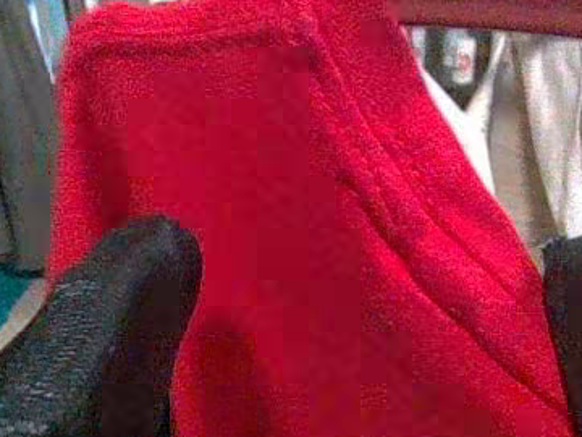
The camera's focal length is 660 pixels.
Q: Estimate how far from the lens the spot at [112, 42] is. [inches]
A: 4.6 inches
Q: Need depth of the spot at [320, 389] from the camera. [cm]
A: 11.8 centimetres
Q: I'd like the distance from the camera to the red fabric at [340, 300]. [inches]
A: 4.2 inches
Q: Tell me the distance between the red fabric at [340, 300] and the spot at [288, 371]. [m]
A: 0.021 metres
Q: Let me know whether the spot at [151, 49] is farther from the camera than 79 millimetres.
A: Yes
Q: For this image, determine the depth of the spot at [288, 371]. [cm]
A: 12.1 centimetres
